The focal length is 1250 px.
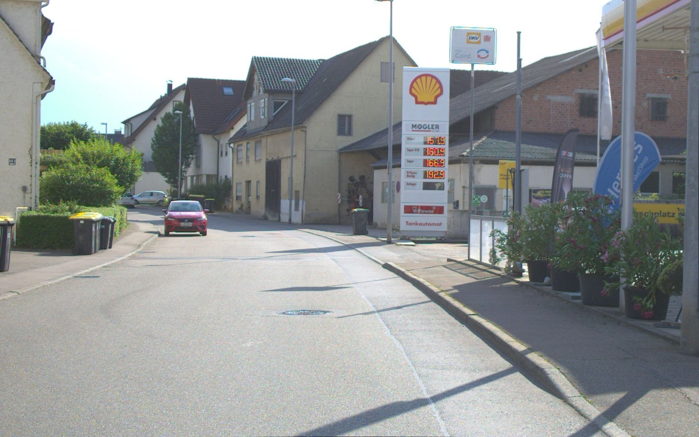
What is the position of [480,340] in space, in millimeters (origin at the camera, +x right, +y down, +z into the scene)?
(1455, 1371, 13644)

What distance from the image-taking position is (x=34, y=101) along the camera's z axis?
127ft

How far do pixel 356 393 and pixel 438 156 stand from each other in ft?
115

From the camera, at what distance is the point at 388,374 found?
1102 centimetres

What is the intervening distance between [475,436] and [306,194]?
66.2 metres

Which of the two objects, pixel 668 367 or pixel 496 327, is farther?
pixel 496 327

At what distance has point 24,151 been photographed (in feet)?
127

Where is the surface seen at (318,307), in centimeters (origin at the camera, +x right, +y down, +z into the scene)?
(-40, 131, 1764)

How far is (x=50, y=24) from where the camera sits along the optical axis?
38.7 metres

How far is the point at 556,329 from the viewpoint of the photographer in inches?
534

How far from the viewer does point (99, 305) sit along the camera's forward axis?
1786 centimetres

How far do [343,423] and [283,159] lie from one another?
234ft

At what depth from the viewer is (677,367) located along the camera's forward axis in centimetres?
1042

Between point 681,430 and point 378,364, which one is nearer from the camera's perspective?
point 681,430

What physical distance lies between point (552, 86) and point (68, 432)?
55158 millimetres

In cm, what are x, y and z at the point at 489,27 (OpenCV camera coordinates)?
(317, -412, 2775)

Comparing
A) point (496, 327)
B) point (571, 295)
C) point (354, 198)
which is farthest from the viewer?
point (354, 198)

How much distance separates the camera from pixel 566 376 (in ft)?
33.1

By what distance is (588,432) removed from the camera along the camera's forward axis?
324 inches

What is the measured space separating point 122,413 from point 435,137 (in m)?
36.3

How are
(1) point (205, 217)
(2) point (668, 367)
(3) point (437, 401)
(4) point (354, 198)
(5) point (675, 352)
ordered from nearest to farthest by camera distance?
1. (3) point (437, 401)
2. (2) point (668, 367)
3. (5) point (675, 352)
4. (1) point (205, 217)
5. (4) point (354, 198)

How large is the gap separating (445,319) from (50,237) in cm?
2311

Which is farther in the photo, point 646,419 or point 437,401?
point 437,401
